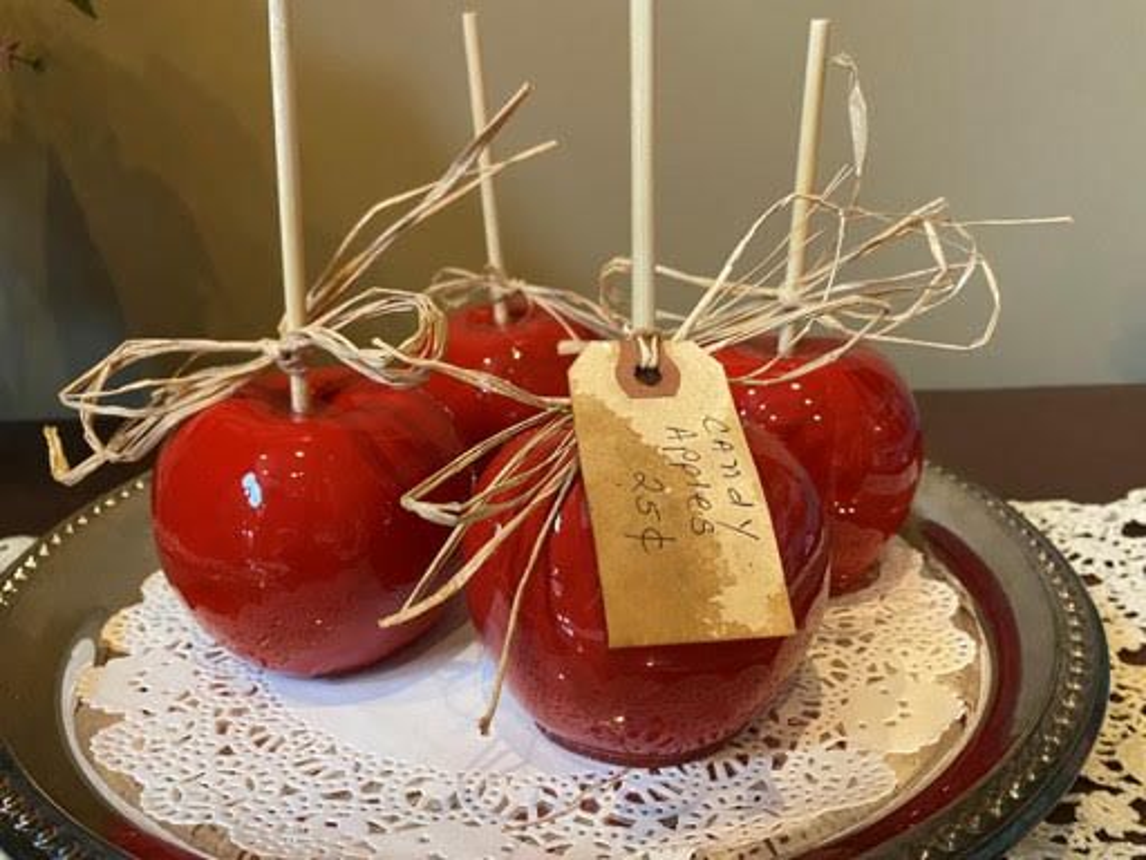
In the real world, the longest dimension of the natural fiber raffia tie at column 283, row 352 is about 0.14 meters.
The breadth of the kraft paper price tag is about 0.04 meters.
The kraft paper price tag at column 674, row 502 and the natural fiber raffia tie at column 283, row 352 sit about 0.10 meters from each other.
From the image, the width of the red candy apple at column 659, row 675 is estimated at 0.07 meters.
